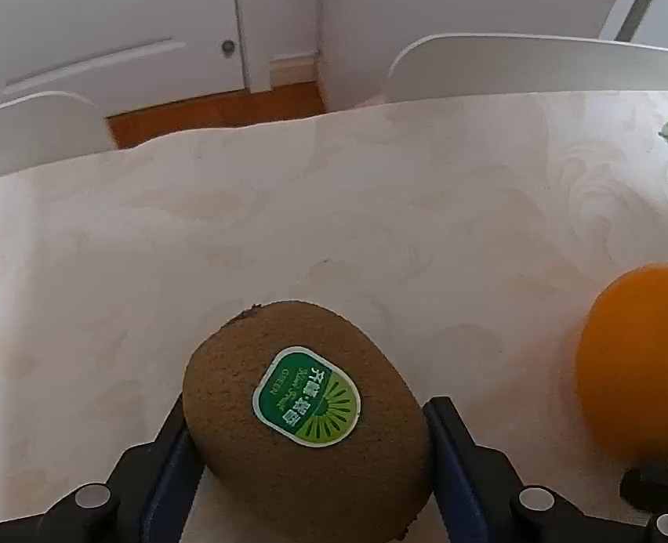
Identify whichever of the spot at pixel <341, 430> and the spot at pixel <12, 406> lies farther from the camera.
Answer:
the spot at pixel <12, 406>
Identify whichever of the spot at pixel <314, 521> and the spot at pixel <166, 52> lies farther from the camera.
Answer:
the spot at pixel <166, 52>
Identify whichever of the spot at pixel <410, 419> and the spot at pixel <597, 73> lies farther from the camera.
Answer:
the spot at pixel <597, 73>
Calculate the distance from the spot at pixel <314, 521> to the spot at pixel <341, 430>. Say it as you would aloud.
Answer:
twenty-two millimetres
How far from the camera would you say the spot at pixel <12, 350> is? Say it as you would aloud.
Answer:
one hundred twenty-eight millimetres
